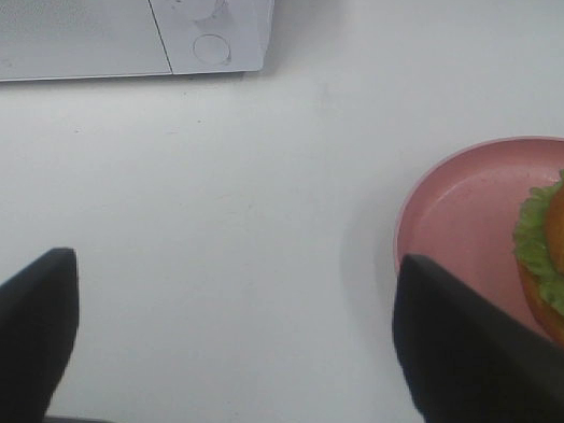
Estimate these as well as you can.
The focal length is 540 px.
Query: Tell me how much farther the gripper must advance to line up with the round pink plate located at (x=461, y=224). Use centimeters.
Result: 23.3 centimeters
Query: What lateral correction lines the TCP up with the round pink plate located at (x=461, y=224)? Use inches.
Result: right 6.3 inches
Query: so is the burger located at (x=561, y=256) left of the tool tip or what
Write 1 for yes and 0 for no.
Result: 0
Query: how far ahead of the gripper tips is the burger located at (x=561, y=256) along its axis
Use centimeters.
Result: 14.1 centimeters
